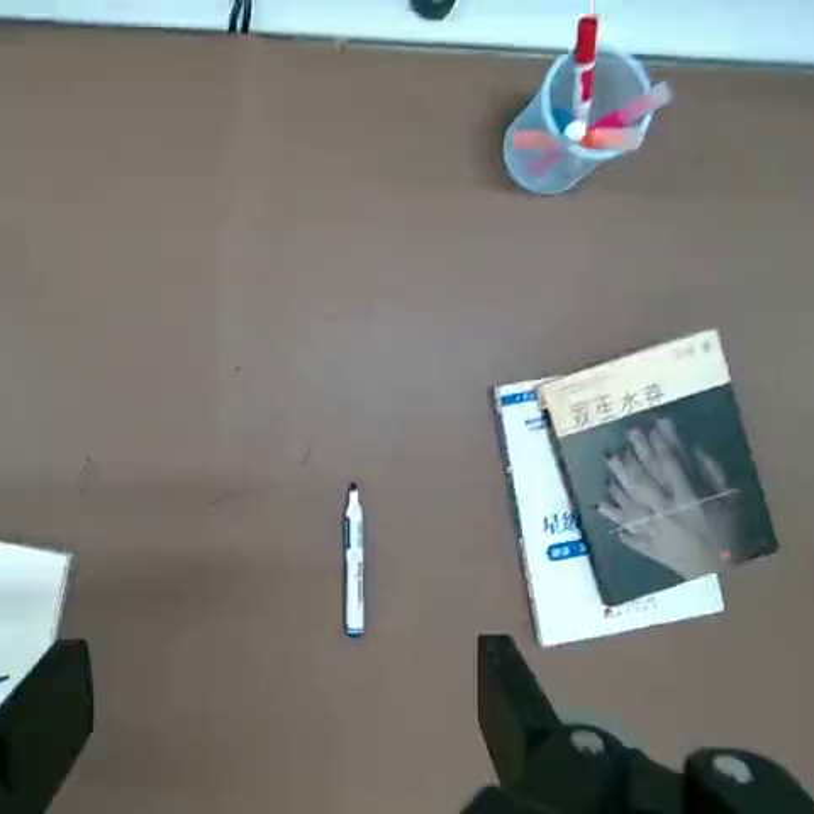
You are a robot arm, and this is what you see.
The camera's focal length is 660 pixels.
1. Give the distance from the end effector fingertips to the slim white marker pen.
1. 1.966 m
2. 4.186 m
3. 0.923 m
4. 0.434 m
4. 0.434 m
